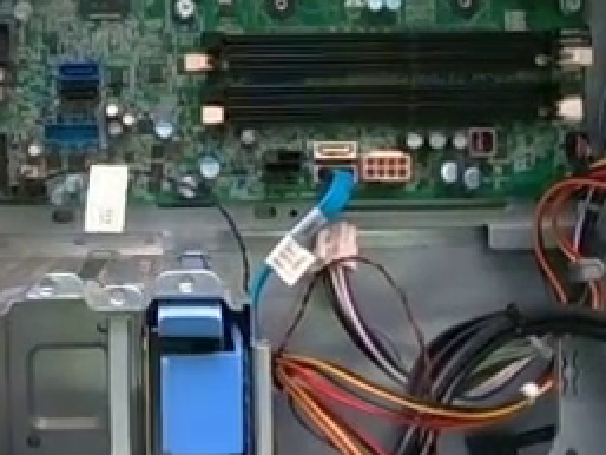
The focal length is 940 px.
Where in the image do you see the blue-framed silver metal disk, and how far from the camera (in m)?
(201, 394), 0.243 m

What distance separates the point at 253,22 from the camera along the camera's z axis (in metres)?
0.377

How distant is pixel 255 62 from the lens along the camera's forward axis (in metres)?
0.373

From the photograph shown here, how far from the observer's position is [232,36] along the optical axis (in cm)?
36.9

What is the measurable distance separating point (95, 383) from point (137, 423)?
15.5 centimetres

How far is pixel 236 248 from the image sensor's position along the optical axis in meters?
0.392

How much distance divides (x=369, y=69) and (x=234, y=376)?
6.93 inches

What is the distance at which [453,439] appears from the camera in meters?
0.419

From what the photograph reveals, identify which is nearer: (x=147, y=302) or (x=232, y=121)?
(x=147, y=302)

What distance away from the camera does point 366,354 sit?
37.2 cm

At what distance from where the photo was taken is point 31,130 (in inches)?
14.42

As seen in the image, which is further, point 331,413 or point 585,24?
point 585,24

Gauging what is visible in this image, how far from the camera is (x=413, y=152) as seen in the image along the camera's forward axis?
388 millimetres

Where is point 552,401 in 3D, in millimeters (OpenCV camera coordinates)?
(100, 70, 402)

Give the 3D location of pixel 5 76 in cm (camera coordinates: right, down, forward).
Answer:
(-11.9, -6.0, 35.8)

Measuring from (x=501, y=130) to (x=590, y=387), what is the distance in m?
0.106

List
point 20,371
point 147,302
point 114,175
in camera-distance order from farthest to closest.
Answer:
point 20,371 → point 114,175 → point 147,302

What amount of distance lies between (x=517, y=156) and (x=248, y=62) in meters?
0.118
